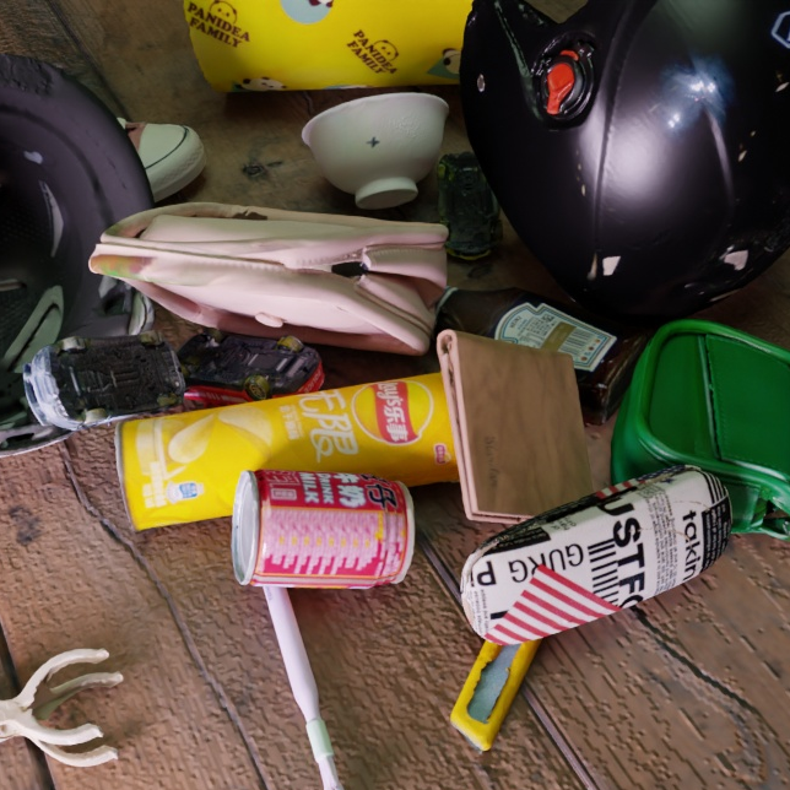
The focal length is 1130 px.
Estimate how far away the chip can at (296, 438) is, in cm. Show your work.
Edge pixels: (118, 477), (450, 422)
Real span parallel to the image plane ≈ 20.8 cm
Apparent span = sqrt((450 - 118)^2 + (477 - 422)^2) = 337 px
Depth = focal length * real span / apparent span = 1130 * 20.8 / 337 = 69.7 cm
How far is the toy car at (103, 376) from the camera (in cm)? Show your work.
Edge pixels: (24, 393), (178, 361)
Real span parallel to the image plane ≈ 9.9 cm
Apparent span = sqrt((178 - 24)^2 + (393 - 361)^2) = 157 px
Depth = focal length * real span / apparent span = 1130 * 9.9 / 157 = 71.3 cm
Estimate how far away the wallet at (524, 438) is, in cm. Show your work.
Edge pixels: (477, 335), (510, 524)
Real span parallel to the image plane ≈ 11.4 cm
Apparent span = sqrt((510 - 477)^2 + (524 - 335)^2) = 192 px
Depth = focal length * real span / apparent span = 1130 * 11.4 / 192 = 67.1 cm
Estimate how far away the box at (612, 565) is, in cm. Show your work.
Edge pixels: (463, 608), (730, 504)
Real span parallel to the image plane ≈ 15.5 cm
Apparent span = sqrt((730 - 463)^2 + (608 - 504)^2) = 287 px
Depth = focal length * real span / apparent span = 1130 * 15.5 / 287 = 61.0 cm
